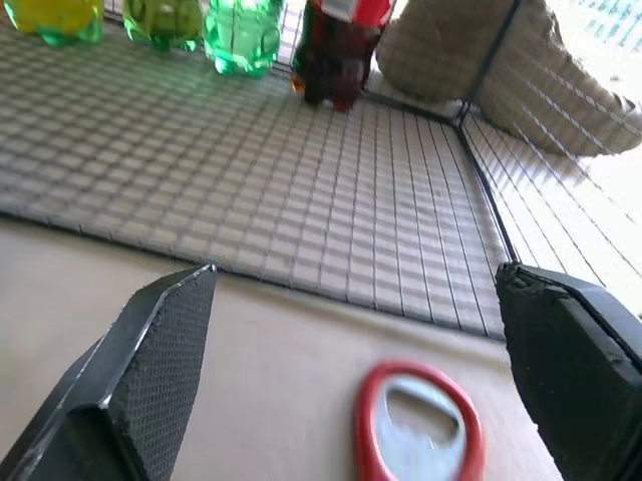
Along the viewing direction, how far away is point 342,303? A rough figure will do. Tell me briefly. Depth: 17 cm.
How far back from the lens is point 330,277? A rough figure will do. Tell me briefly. Somewhere near 18 cm.
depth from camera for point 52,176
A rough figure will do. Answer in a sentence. I'd say 18 cm.
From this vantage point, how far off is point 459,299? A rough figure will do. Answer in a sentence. It's roughly 19 cm from the lens.
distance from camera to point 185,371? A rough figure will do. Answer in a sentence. It's roughly 8 cm from the lens.
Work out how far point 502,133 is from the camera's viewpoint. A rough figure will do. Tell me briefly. Maybe 38 cm.
